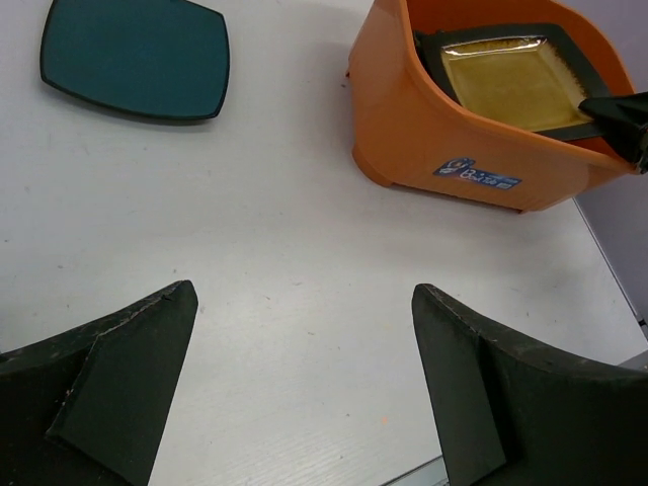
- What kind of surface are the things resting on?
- They are on a plain white surface with a few small specks and marks.
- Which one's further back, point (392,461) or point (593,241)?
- point (593,241)
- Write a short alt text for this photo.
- Gripper facing a dark teal plate and an orange bin
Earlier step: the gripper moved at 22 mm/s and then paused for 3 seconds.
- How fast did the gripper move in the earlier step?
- 22 mm/s
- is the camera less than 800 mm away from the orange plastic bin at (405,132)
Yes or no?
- yes
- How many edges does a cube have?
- 12 edges
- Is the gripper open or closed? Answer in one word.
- Open
